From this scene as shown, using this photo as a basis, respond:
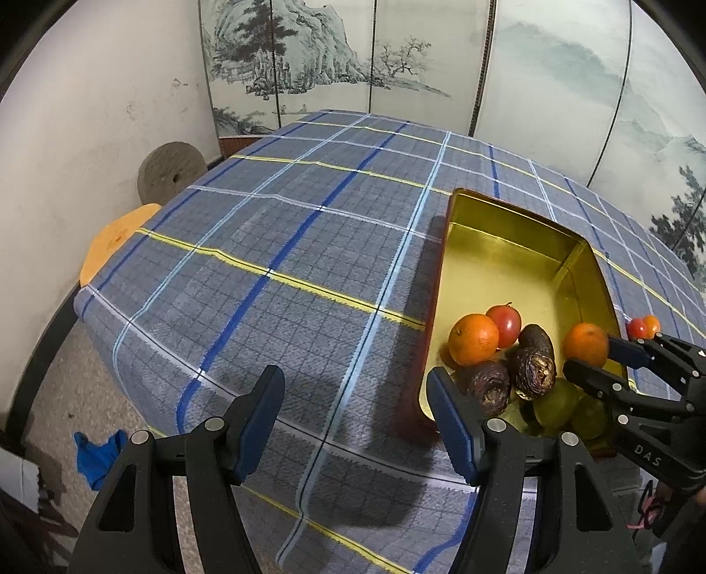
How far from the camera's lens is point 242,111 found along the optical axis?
3.781 feet

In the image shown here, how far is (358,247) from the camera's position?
0.256 m

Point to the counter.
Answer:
(287,247)

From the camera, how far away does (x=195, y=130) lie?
1188 mm

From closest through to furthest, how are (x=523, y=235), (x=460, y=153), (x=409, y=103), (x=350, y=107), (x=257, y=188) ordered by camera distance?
(x=523, y=235)
(x=257, y=188)
(x=460, y=153)
(x=409, y=103)
(x=350, y=107)

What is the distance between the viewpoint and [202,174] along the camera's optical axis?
1.288 meters

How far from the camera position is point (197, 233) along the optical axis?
0.269 metres

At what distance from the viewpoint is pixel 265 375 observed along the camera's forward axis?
3.87 inches

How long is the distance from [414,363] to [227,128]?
1.732 meters

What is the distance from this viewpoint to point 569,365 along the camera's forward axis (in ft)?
0.452

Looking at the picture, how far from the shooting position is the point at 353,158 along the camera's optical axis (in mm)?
385

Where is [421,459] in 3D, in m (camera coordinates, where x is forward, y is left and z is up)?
(0.143, -0.042, -0.099)

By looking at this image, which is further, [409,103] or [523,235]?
[409,103]

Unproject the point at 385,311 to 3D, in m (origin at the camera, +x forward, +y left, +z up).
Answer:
(0.212, -0.025, -0.010)

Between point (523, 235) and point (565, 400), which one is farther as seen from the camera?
point (523, 235)

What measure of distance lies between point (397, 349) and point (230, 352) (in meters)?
0.124

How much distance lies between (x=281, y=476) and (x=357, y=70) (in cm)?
129.3

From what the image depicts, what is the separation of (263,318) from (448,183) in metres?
0.310
